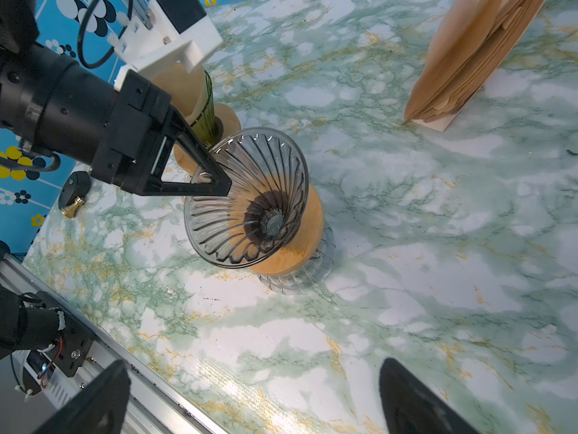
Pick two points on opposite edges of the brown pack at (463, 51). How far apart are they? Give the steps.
Real size ≈ 6.9 cm
Edge pixels: (436, 32), (492, 72)
Size in pixels = √((492 − 436)² + (72 − 32)²) = 69 px
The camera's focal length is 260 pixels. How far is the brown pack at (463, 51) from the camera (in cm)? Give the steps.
Distance from the camera = focal length × real size ÷ size in pixels = 260 × 6.9 ÷ 69 = 26.0 cm
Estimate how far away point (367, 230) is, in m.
0.32
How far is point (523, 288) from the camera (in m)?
0.25
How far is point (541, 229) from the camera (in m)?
0.26
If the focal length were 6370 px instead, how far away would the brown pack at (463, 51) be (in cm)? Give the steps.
Distance from the camera = focal length × real size ÷ size in pixels = 6370 × 6.9 ÷ 69 = 637.0 cm
